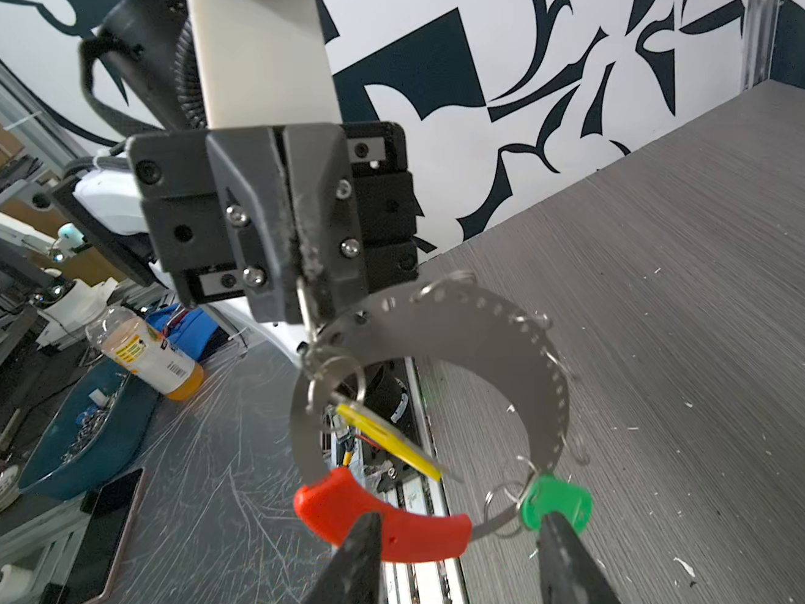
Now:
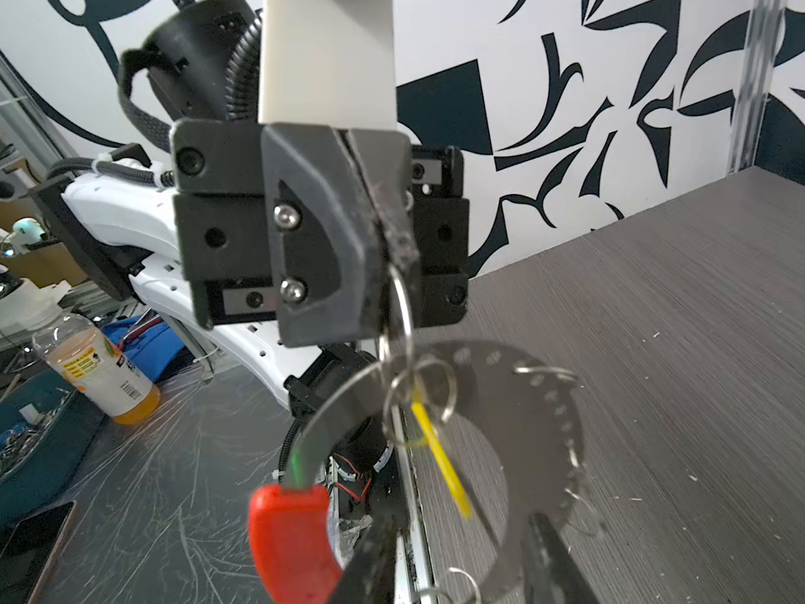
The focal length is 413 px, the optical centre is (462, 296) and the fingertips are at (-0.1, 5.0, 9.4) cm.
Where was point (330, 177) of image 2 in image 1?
[256, 186]
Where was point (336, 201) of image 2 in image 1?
[259, 208]
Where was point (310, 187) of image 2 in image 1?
[243, 194]
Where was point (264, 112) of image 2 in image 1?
[210, 116]
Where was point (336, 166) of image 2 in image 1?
[264, 173]
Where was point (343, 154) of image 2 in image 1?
[273, 157]
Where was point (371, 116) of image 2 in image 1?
[309, 108]
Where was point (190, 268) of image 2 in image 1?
[166, 261]
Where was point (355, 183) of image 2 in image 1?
[280, 189]
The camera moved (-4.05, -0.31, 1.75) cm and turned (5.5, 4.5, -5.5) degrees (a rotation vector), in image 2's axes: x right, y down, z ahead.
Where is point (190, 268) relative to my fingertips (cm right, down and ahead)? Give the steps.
In image 1: (166, 261)
Lens distortion: small
Without the rotation = (166, 261) rotated by (-5.5, -4.5, 5.5) degrees = (119, 268)
Disparity in x = 119 - 190 = -71 px
Pixels from centre = 119 - 462 = -343 px
Depth = (focal length * move right - pixels from centre * move ahead) / disparity = (413 * (-4.05) - (-343) * 1.75) / (-71) = (-1672.65 - (-600.25)) / (-71) = -1072.4 / (-71) = 15.1 cm
Right of the camera = (x - centre x) * depth / focal length = (190 - 462) * 15.1 / 413 = -9.9 cm
Down from the camera = (y - centre y) * depth / focal length = (268 - 296) * 15.1 / 413 = -1.0 cm
From the fingertips = (right, down, depth) - fingertips = (-9.9, -1.0, 15.1) - (-0.1, 5.0, 9.4) = (-9.8, -6.0, 5.7) cm
Between the fingers? no
